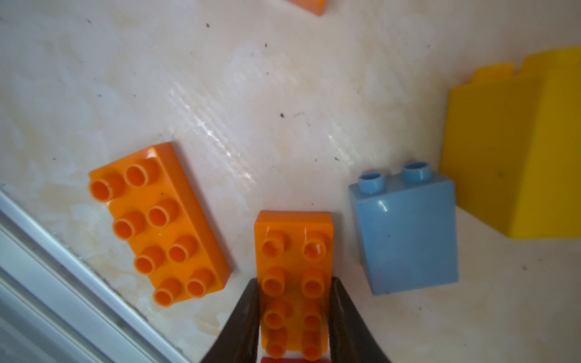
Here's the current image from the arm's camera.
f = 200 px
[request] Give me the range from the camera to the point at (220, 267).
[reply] About 3.6 inches
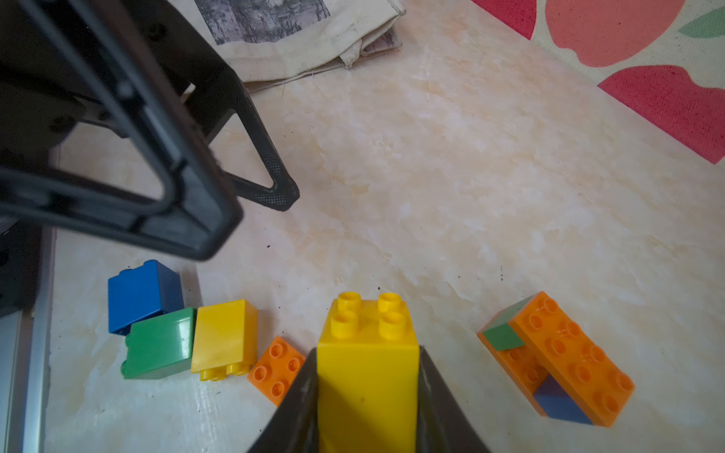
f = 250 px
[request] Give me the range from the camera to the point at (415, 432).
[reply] About 3.0 inches
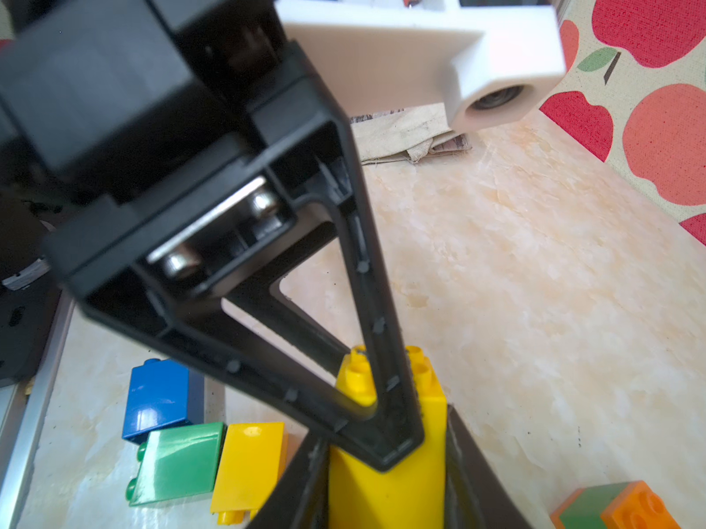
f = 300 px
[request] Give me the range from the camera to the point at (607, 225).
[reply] About 14.7 inches
